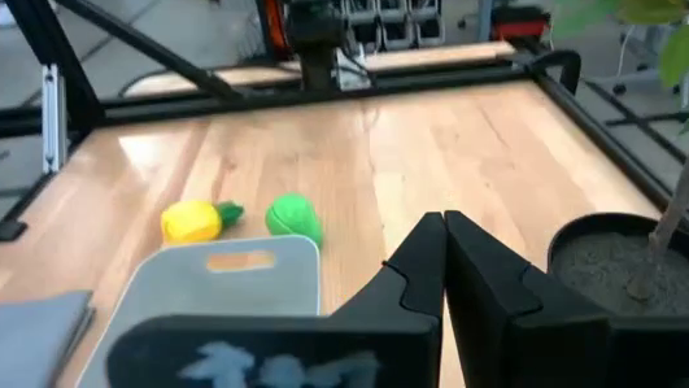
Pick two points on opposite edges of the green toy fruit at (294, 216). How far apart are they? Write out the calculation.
Actual span ≈ 5.2 cm
Edge pixels: (268, 210), (319, 223)
Span in the image = sqrt((319 - 268)^2 + (223 - 210)^2) = 53 px
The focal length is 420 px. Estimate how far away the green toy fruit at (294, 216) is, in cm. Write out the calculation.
Depth = focal length * actual span / span in the image = 420 * 5.2 / 53 = 41.2 cm
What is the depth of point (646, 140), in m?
1.884
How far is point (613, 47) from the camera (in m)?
2.696
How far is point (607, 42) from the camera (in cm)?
276.0
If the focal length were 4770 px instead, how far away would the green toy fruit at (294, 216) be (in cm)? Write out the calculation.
Depth = focal length * actual span / span in the image = 4770 * 5.2 / 53 = 468.0 cm
